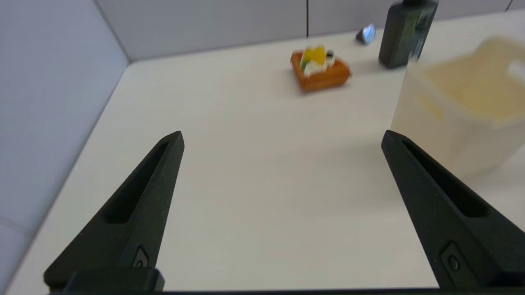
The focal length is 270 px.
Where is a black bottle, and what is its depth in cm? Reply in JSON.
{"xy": [411, 13], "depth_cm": 38.9}
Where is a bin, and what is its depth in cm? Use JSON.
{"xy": [460, 113], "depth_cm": 21.8}
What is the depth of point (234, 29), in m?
0.555
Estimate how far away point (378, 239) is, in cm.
27.4
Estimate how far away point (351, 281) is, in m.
0.252
